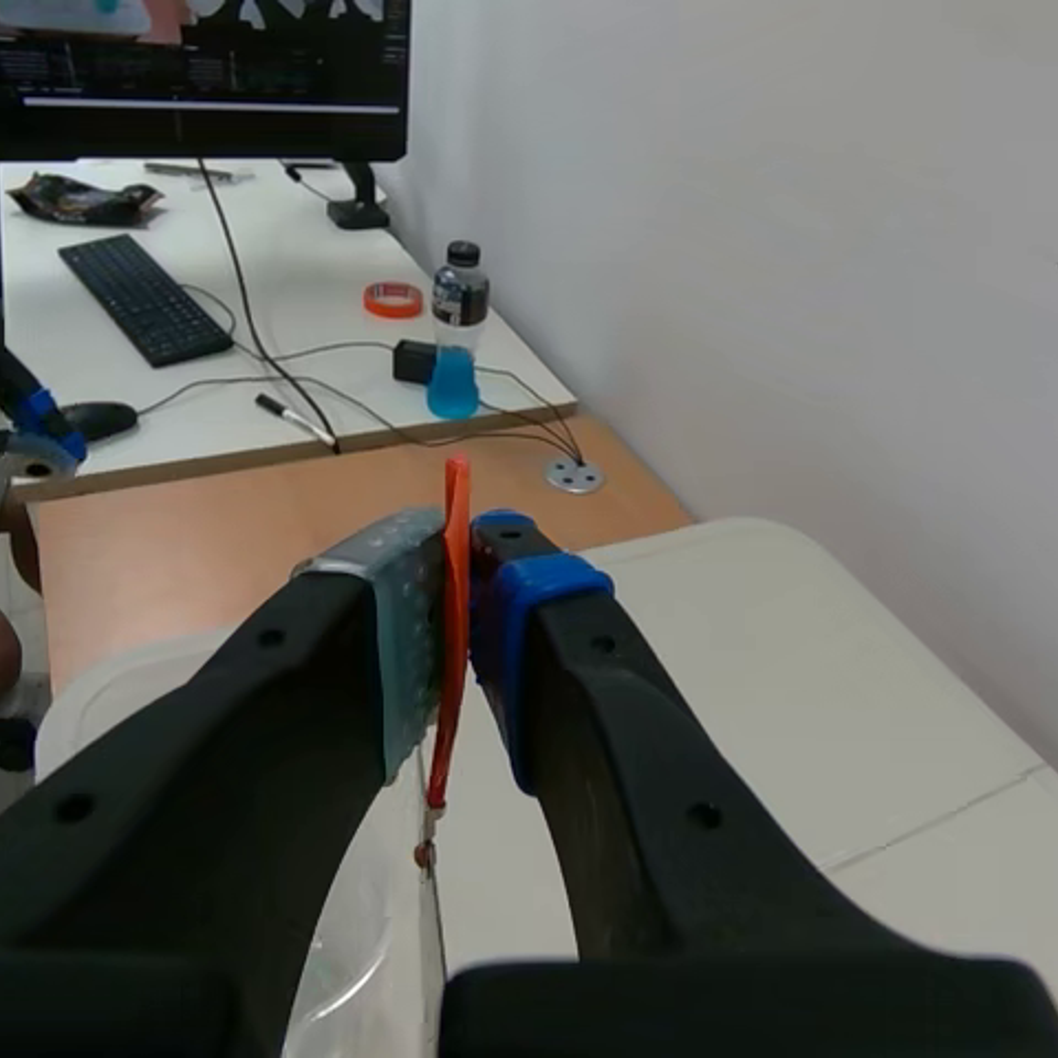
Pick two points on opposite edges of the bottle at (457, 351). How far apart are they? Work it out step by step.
Actual span ≈ 22.5 cm
Edge pixels: (454, 418), (463, 244)
Span in the image = √((463 − 454)² + (418 − 244)²) = 174 px
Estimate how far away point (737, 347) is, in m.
0.911
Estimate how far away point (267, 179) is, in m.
1.707
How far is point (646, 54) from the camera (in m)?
0.940
